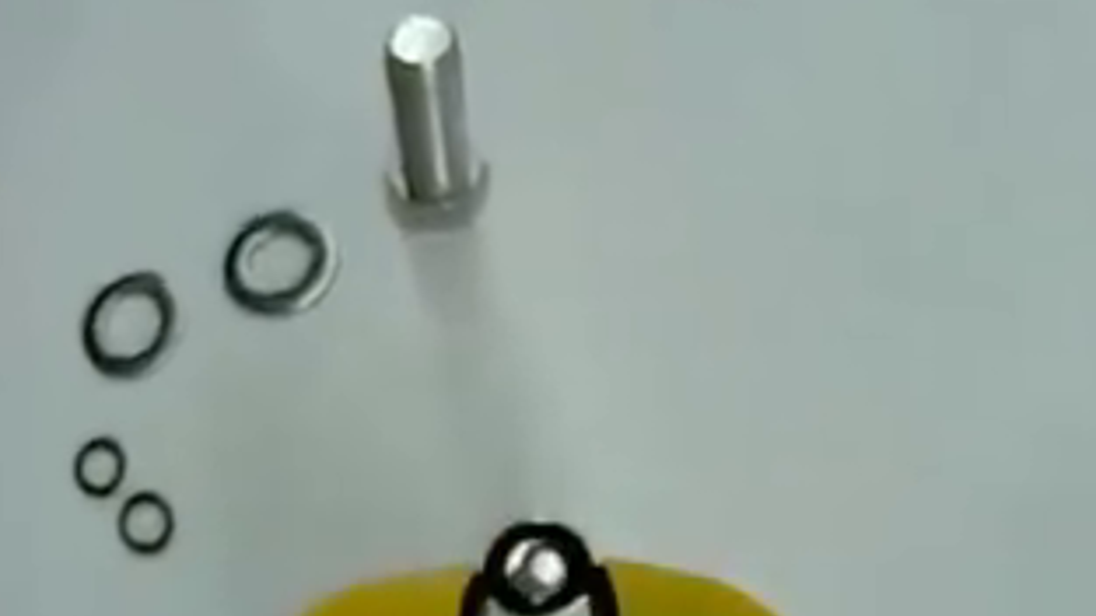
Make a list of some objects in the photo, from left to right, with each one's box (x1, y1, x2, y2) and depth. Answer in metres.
1. metal ring washer: [224, 210, 336, 315], 0.224 m
2. silver metal bolt: [385, 14, 487, 224], 0.217 m

